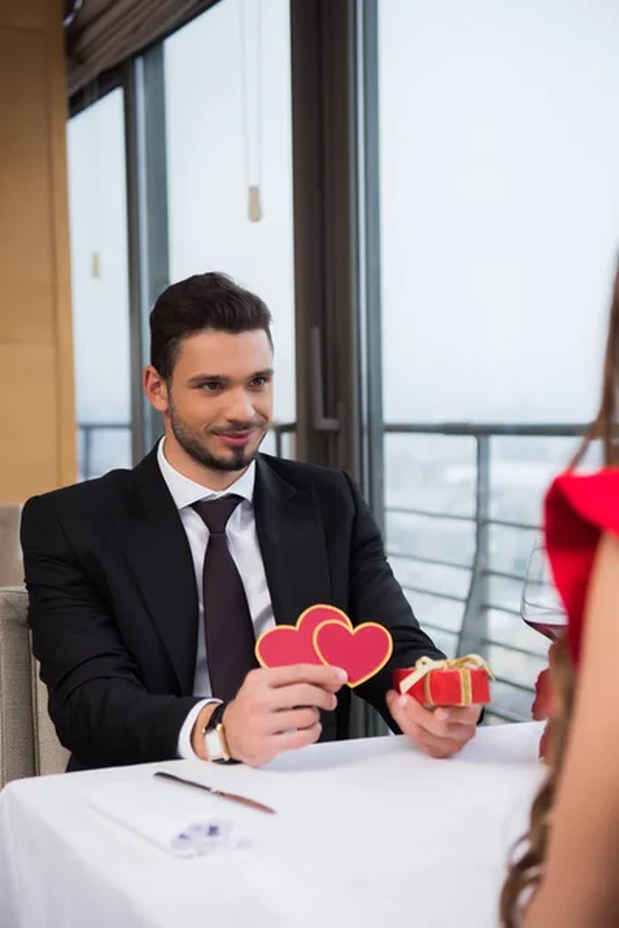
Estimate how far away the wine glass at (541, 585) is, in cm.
128.9
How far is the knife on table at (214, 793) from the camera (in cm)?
120.2
